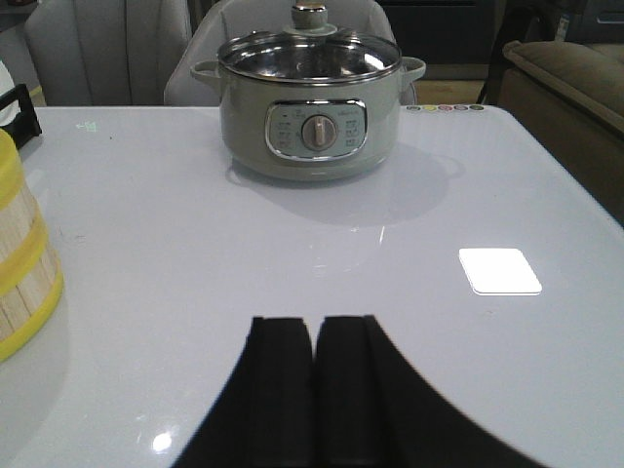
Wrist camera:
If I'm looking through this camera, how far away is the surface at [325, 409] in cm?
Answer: 8.9
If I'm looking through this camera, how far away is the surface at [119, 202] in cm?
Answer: 59.4
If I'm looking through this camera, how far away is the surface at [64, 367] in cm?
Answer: 38.6
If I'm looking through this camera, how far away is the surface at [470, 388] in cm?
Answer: 36.1
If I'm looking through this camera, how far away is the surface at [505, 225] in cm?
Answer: 55.2
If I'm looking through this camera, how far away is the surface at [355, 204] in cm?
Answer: 59.0
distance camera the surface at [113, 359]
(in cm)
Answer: 39.3
